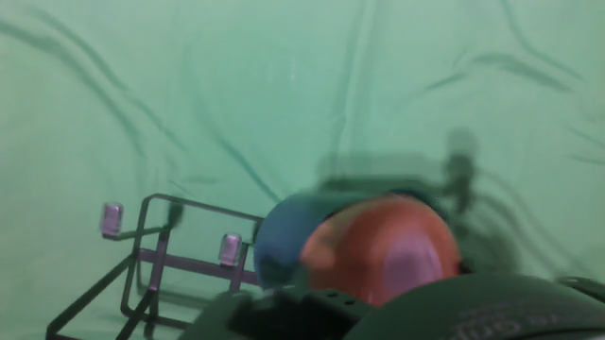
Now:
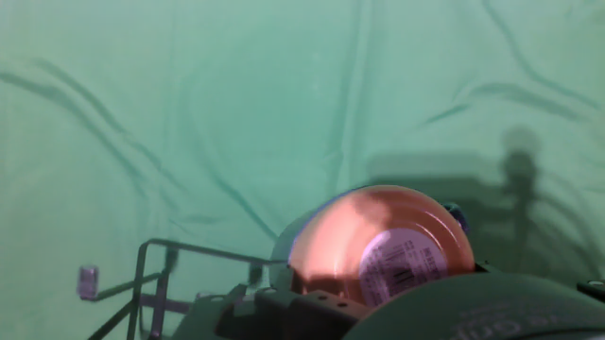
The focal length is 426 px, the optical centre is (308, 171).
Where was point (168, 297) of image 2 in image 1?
[168, 252]
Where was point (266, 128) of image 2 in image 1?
[269, 90]
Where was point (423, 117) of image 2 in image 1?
[422, 84]
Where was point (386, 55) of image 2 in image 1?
[389, 21]
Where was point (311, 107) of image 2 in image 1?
[315, 70]
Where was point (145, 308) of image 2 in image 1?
[143, 263]
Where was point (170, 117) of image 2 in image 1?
[173, 75]
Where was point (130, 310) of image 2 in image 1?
[129, 264]
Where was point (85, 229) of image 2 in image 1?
[82, 186]
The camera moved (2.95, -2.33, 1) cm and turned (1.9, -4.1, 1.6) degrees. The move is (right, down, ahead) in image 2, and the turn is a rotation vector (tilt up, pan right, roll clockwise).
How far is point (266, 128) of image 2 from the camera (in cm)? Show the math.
Match in image 1: (269, 90)
Lens distortion: small
Corrected for the turn = (269, 90) rotated by (-1.9, 4.1, -1.6) degrees = (298, 106)
Disparity in x = 298 - 266 = 32 px
Pixels from centre = 298 - 308 = -10 px
Depth = (focal length * move right - pixels from centre * move ahead) / disparity = (426 * 2.95 - (-10) * 1) / 32 = (1256.7 - (-10)) / 32 = 1266.7 / 32 = 39.6 cm
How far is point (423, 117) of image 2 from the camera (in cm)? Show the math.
Match in image 1: (422, 84)
Lens distortion: small
Corrected for the turn = (422, 84) rotated by (-1.9, 4.1, -1.6) degrees = (452, 93)
Disparity in x = 452 - 423 = 29 px
Pixels from centre = 452 - 308 = 144 px
Depth = (focal length * move right - pixels from centre * move ahead) / disparity = (426 * 2.95 - 144 * 1) / 29 = (1256.7 - 144) / 29 = 1112.7 / 29 = 38.4 cm
